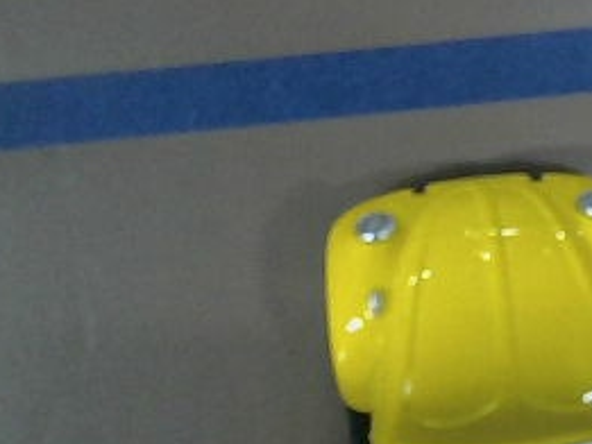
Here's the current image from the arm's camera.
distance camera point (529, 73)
Roughly 6.5 inches from the viewpoint.
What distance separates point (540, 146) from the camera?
It's about 6.5 inches away.
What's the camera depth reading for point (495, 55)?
6.5 inches, roughly.
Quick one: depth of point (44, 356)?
That's 6.9 inches.
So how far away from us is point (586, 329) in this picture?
Estimated at 5.5 inches.
